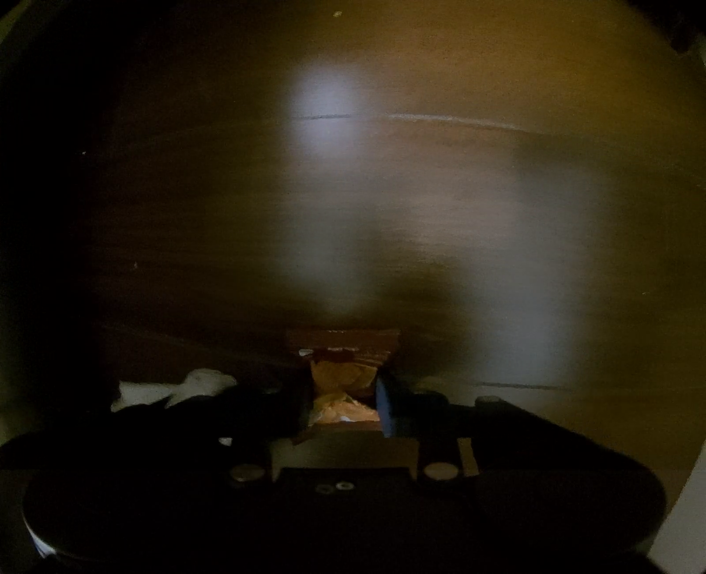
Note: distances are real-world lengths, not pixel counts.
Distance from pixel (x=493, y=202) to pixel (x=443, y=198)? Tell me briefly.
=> Straight-line distance, pixel (x=443, y=198) to pixel (x=493, y=202): 22 mm.
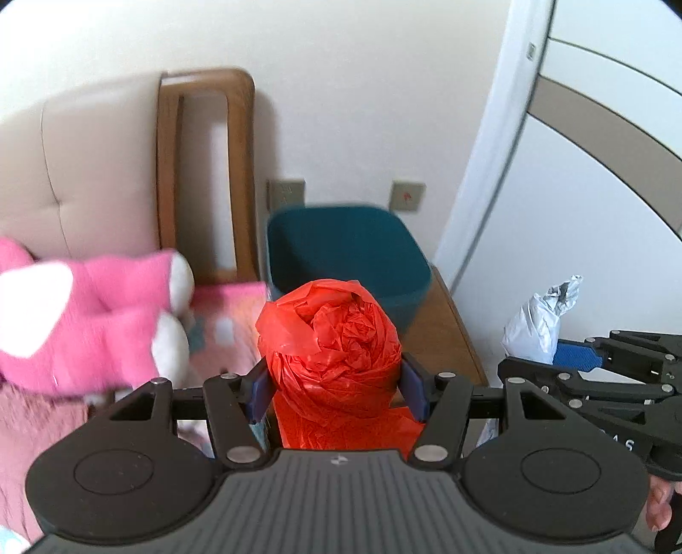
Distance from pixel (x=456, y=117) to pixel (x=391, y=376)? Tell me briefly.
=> Straight-line distance, pixel (x=391, y=376) to pixel (x=456, y=117): 666 mm.
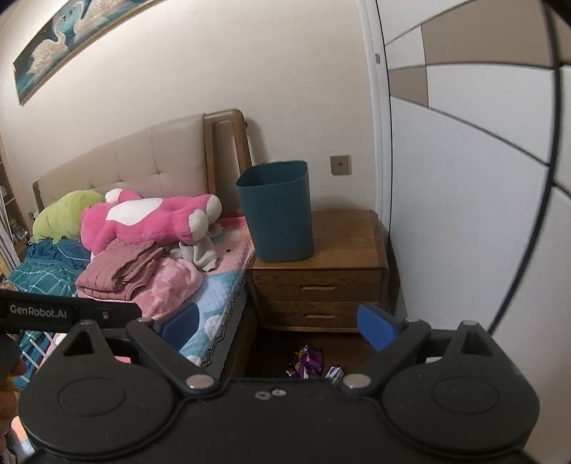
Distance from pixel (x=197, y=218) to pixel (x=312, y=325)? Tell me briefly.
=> Straight-line distance, pixel (x=312, y=325) to pixel (x=197, y=218): 582 mm.
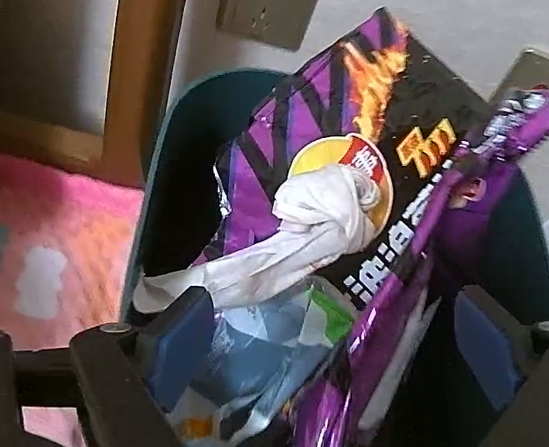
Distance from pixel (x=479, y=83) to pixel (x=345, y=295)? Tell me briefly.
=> Straight-line distance, pixel (x=345, y=295) to pixel (x=479, y=83): 358 mm.
